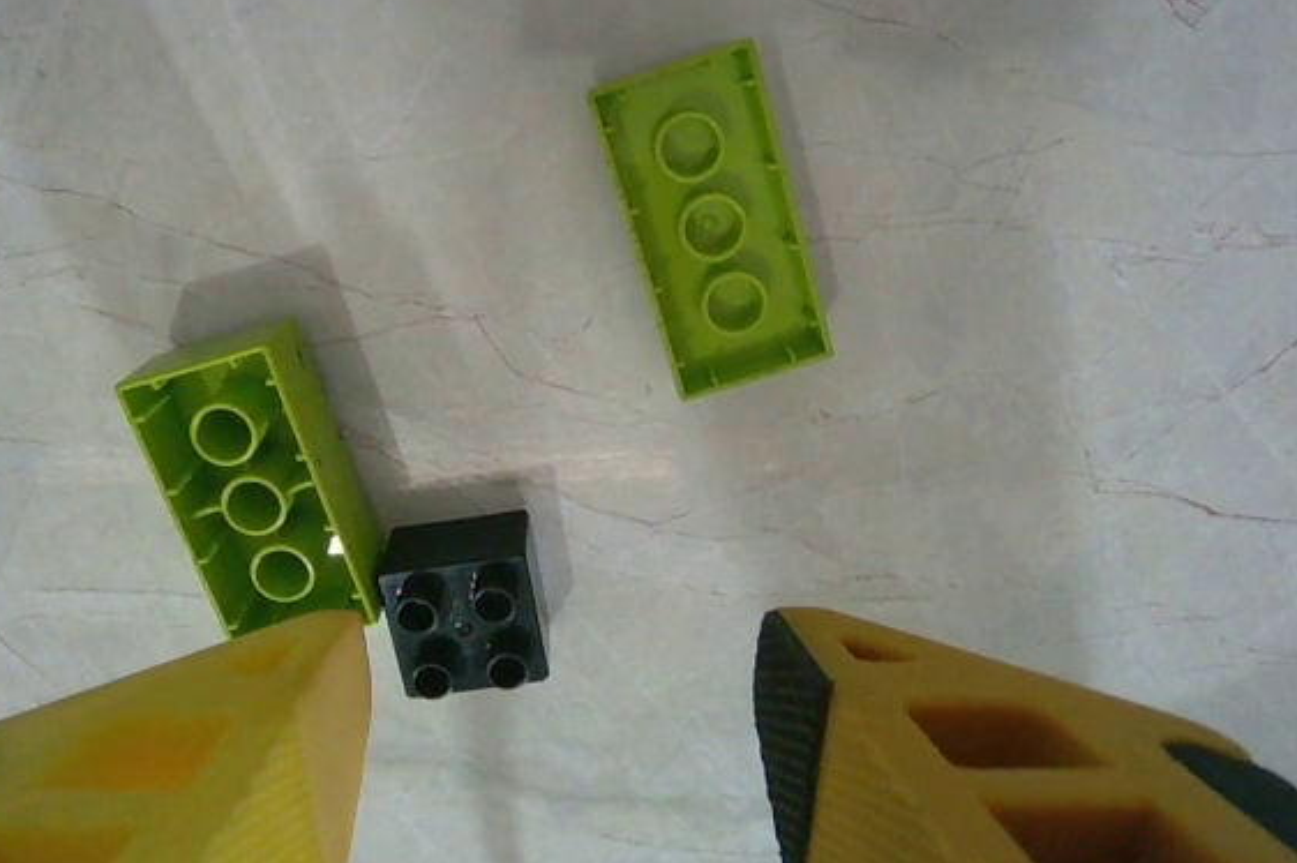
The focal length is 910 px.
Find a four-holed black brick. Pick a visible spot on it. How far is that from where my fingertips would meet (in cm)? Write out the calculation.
Where the fingertips would meet: pixel (564, 658), depth ~ 9.3 cm
Four-holed black brick: pixel (465, 603), depth ~ 19.0 cm
Ahead = object depth - fingertip depth = 19.0 - 9.3 = 9.7 cm
Right of the fingertips ~ -1.9 cm
Down from the fingertips ~ 2.5 cm
Total distance = sqrt(ahead**2 + right**2 + down**2) = sqrt(9.7**2 + (-1.9)**2 + 2.5**2) = 10.2 cm
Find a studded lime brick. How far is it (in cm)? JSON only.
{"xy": [711, 218], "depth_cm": 17.7}
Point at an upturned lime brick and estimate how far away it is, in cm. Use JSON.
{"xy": [248, 481], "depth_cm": 17.8}
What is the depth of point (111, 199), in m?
0.18
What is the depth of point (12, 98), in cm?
17.9
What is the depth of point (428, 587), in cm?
18.6
